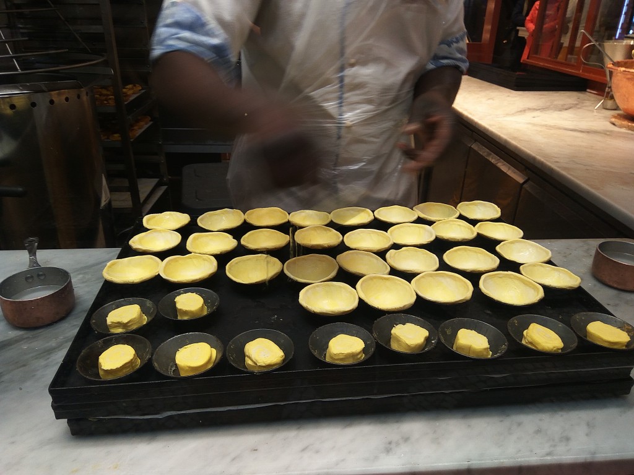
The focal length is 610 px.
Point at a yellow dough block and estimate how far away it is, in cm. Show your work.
Location: (117, 362)
Endpoints: (99, 369), (135, 354)
Span in the image = sqrt((135 - 99)^2 + (369 - 354)^2) = 39 px
Physical span ≈ 4.3 cm
Distance from the camera = focal length * physical span / span in the image = 610 * 4.3 / 39 = 67.3 cm
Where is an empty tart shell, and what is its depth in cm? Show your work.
Location: (511, 288)
Endpoints: (480, 282), (543, 295)
Span in the image = sqrt((543 - 480)^2 + (295 - 282)^2) = 64 px
Physical span ≈ 8.9 cm
Distance from the camera = focal length * physical span / span in the image = 610 * 8.9 / 64 = 84.8 cm
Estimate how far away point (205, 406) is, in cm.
65.3
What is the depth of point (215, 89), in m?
0.689
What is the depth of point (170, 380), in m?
0.644
